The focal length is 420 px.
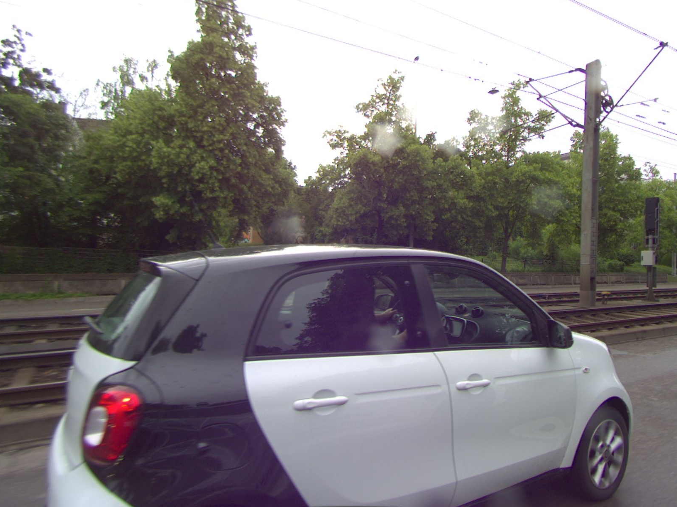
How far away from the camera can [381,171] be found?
70.1 ft

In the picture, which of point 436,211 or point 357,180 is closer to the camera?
point 357,180

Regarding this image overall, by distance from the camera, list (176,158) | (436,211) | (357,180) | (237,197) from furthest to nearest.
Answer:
(436,211) > (357,180) > (237,197) > (176,158)

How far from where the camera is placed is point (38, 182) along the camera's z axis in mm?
20426

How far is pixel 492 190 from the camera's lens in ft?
88.2

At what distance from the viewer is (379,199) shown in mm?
22053

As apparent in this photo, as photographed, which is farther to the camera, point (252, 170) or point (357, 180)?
point (357, 180)

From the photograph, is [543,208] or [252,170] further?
[543,208]

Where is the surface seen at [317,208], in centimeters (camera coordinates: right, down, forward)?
(-128, -263, 2565)

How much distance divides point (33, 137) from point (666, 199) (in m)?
43.8

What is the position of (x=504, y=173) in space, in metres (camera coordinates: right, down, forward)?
(10.91, -5.03, 26.98)

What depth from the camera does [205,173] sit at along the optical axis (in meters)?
17.0

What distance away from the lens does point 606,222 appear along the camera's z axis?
103ft

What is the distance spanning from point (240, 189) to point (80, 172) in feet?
25.2

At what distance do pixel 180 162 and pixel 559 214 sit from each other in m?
21.6

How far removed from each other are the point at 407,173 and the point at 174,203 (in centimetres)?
1331

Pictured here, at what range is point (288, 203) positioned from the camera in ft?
84.2

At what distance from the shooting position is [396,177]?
70.6 feet

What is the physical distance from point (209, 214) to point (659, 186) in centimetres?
3879

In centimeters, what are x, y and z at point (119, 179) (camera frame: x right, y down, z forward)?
(-1081, -351, 2106)

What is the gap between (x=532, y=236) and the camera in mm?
29654

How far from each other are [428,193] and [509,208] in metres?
6.55

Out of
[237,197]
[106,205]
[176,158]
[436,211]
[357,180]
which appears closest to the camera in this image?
[176,158]
